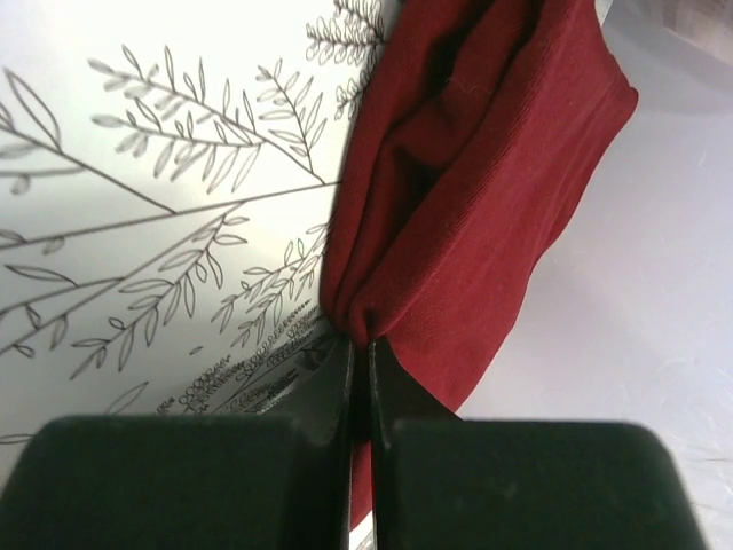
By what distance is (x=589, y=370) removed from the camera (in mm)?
355

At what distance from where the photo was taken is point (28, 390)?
6.8 centimetres

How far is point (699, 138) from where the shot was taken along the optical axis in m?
0.282

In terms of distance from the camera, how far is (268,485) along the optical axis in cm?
3.3

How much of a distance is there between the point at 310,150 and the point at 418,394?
5.6 cm

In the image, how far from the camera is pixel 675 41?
274mm

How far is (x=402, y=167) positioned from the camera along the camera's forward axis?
12.0 cm

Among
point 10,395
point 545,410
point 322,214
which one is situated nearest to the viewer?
point 10,395

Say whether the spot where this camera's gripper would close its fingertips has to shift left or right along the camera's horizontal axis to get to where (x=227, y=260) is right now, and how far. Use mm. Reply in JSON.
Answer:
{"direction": "left", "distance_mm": 27}

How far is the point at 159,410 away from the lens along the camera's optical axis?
0.095m

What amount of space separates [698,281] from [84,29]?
1.183 ft

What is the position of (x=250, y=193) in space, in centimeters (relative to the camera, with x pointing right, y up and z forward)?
(-2.3, 1.7, 8.8)

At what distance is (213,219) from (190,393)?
4.3cm

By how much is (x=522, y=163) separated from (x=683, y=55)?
216 millimetres

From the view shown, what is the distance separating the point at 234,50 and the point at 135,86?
0.017m

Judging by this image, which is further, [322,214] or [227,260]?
[322,214]

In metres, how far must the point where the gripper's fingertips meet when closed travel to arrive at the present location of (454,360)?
0.065

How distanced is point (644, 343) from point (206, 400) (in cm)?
33.0

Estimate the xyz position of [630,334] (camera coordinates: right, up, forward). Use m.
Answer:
(0.197, -0.040, 0.333)

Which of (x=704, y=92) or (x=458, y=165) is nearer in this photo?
(x=458, y=165)

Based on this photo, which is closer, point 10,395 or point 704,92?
point 10,395

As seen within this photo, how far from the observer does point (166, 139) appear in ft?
0.223

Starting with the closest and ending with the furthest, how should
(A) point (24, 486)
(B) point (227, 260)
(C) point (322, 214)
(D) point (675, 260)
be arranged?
(A) point (24, 486) → (B) point (227, 260) → (C) point (322, 214) → (D) point (675, 260)

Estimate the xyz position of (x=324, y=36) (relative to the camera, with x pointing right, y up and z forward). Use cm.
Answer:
(-0.8, 4.6, 8.5)

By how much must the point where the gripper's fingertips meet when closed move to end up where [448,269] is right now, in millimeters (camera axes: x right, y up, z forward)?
(29, 23, 3)

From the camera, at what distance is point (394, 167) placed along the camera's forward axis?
119 mm

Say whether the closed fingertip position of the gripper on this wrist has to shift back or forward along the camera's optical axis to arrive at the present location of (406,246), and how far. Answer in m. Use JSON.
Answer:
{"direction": "back", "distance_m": 0.026}
